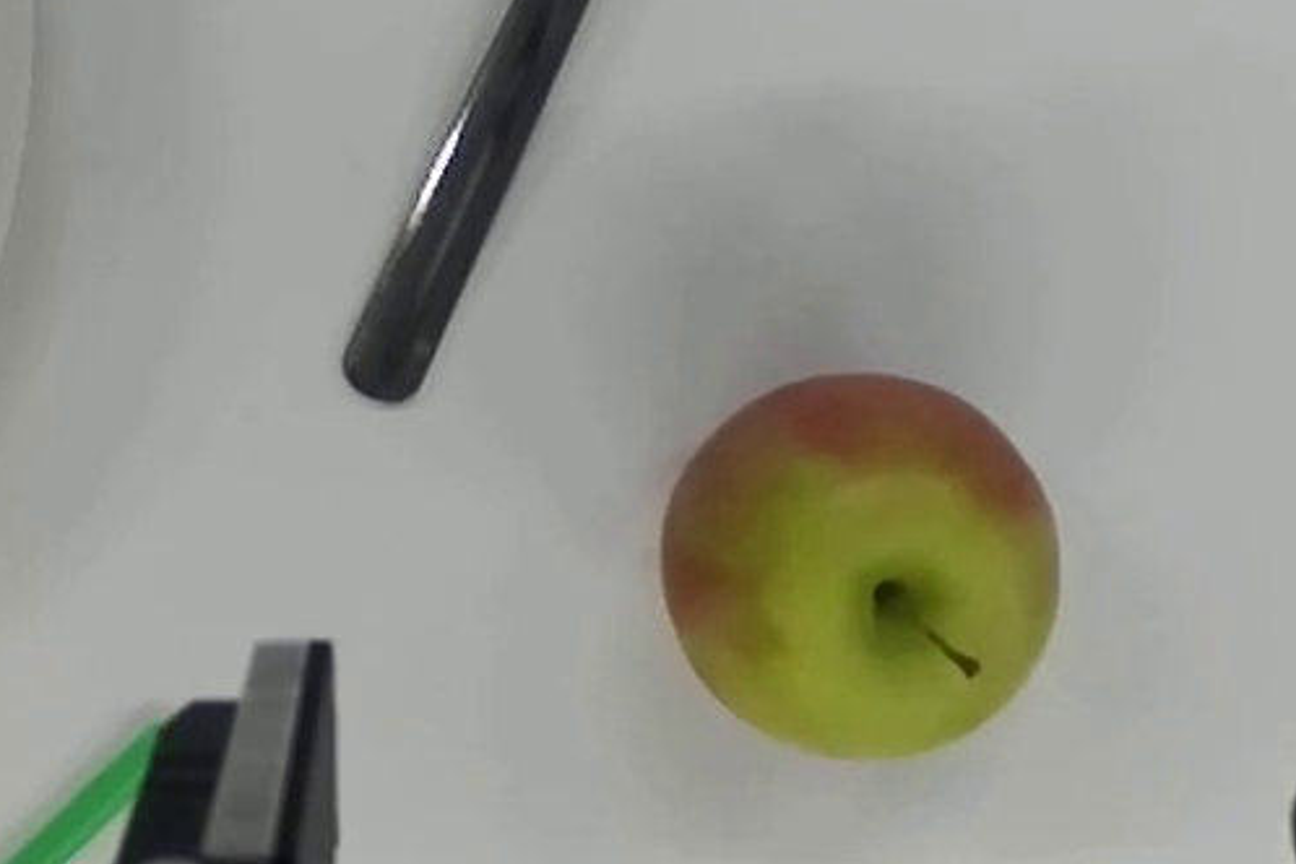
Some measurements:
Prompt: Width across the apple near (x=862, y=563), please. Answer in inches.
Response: 2.6 in

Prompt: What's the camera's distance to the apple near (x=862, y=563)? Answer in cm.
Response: 29.0 cm

